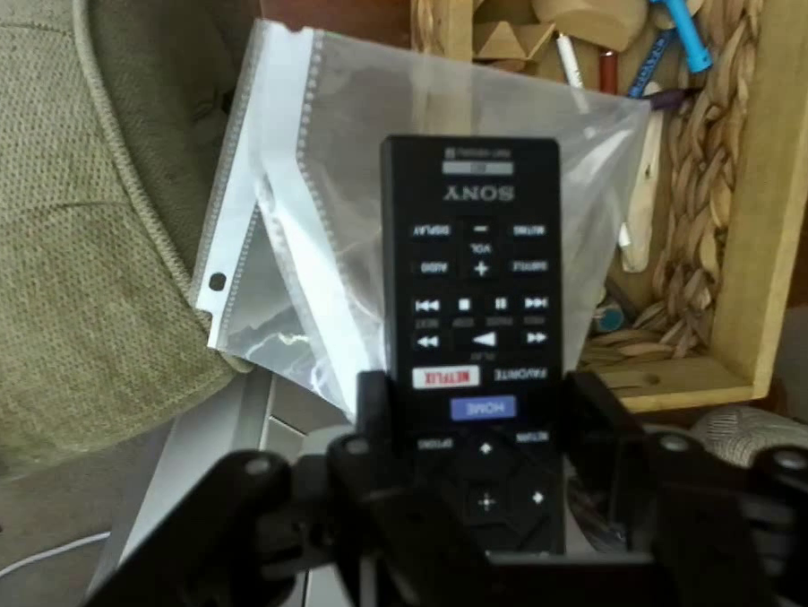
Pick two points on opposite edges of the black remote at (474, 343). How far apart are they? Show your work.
Real size ≈ 4.2 cm
Edges: (387, 345), (560, 343)
Size in the image = √((560 - 387)² + (345 - 343)²) = 173 px
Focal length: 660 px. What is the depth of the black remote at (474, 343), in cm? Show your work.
Distance from the camera = focal length × real size / size in the image = 660 × 4.2 / 173 = 16.0 cm
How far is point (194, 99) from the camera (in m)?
0.384
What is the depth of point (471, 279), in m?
0.155
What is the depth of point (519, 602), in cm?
7.8
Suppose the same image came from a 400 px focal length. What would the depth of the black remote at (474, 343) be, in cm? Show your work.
Distance from the camera = focal length × real size / size in the image = 400 × 4.2 / 173 = 9.7 cm
